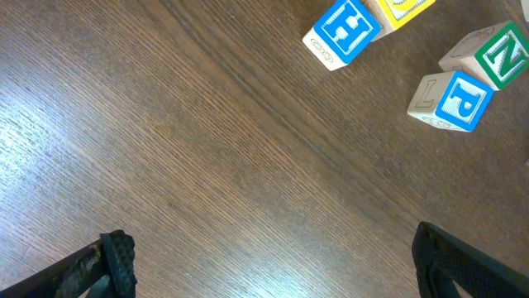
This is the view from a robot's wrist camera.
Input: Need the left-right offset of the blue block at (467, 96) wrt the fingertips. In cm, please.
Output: 12.7 cm right
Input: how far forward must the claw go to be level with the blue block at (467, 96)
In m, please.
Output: Roughly 0.094 m
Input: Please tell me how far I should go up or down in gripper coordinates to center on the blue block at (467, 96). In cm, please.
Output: 2.9 cm up
